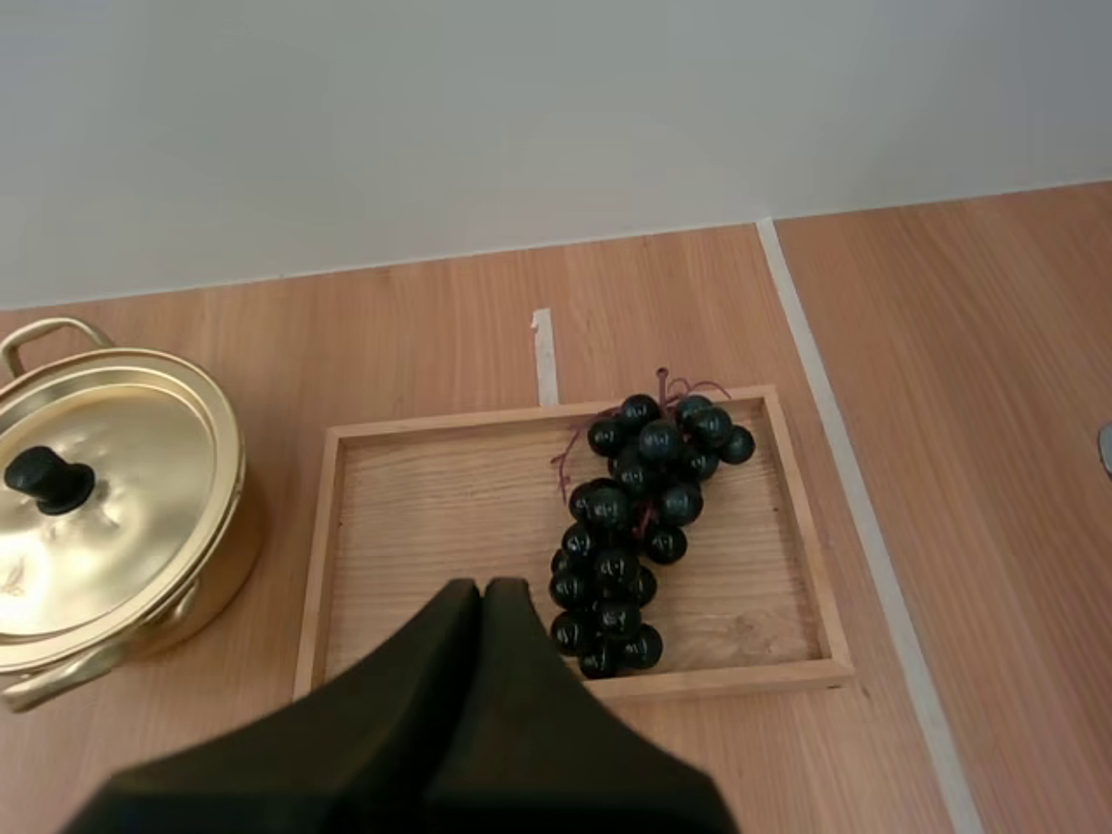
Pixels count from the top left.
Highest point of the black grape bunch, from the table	70 mm
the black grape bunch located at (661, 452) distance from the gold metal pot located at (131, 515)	253 mm
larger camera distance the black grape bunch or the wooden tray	The wooden tray
